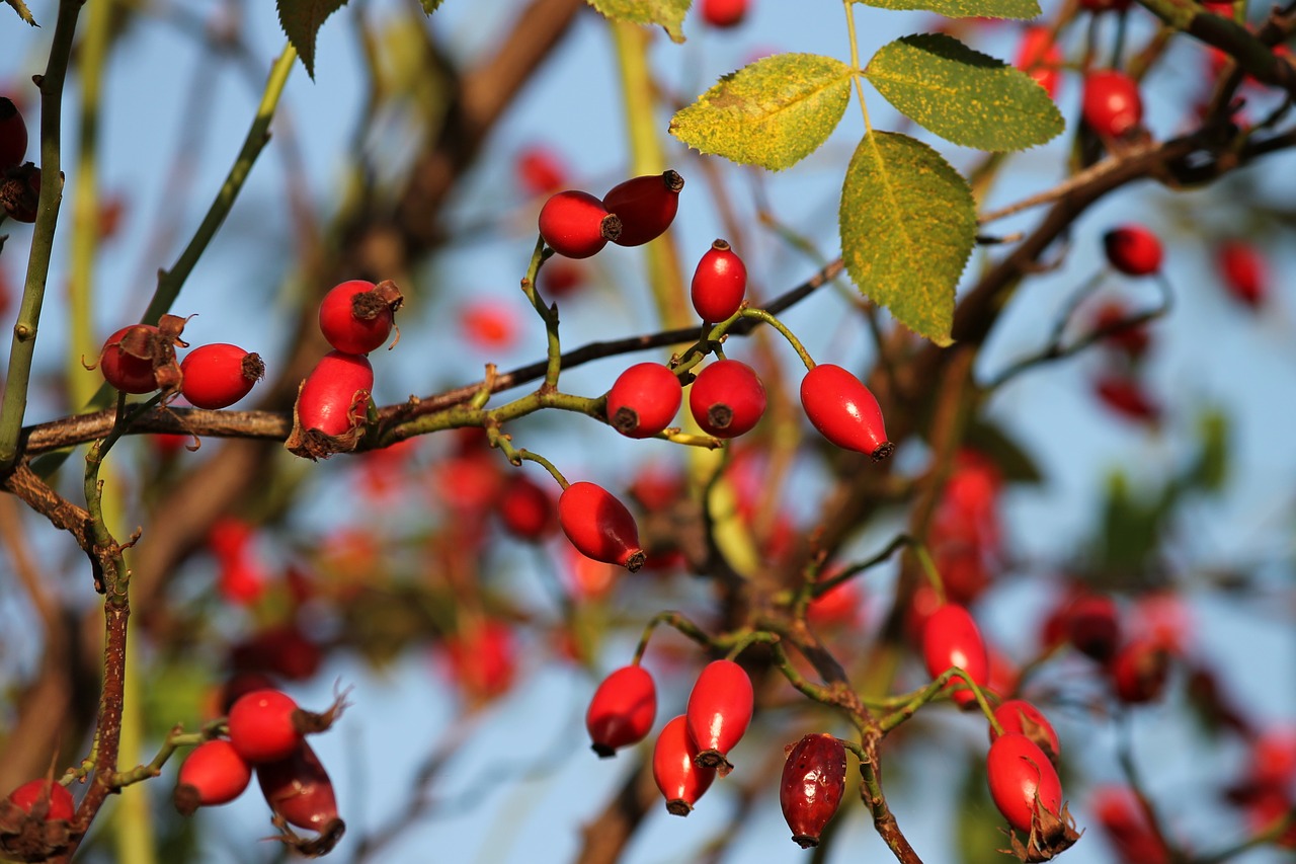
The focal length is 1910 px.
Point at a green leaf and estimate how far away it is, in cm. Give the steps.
Position in the image: (907, 230)
Opposite edges: (887, 134), (934, 341)
Size in pixels = √((934 - 887)² + (341 - 134)²) = 212 px
Physical size ≈ 3.5 cm
Distance = focal length · physical size / size in pixels = 1910 · 3.5 / 212 = 31.5 cm
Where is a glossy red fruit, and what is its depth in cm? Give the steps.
Position in the image: (813, 786)
Opposite edges: (801, 847), (823, 733)
Size in pixels = √((823 - 801)² + (847 - 733)²) = 116 px
Physical size ≈ 1.8 cm
Distance = focal length · physical size / size in pixels = 1910 · 1.8 / 116 = 29.6 cm
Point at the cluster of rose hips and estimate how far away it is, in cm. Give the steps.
Position in the image: (343, 368)
Opposite edges: (313, 458), (373, 283)
Size in pixels = √((373 - 313)² + (458 - 283)²) = 185 px
Physical size ≈ 2.9 cm
Distance = focal length · physical size / size in pixels = 1910 · 2.9 / 185 = 29.9 cm
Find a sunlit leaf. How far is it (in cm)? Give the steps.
Position in the image: (768, 110)
Opposite edges: (675, 137), (849, 86)
Size in pixels = √((849 - 675)² + (137 - 86)²) = 181 px
Physical size ≈ 2.9 cm
Distance = focal length · physical size / size in pixels = 1910 · 2.9 / 181 = 30.6 cm
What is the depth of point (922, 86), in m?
0.324
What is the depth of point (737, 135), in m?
0.305
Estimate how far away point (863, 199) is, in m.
0.316
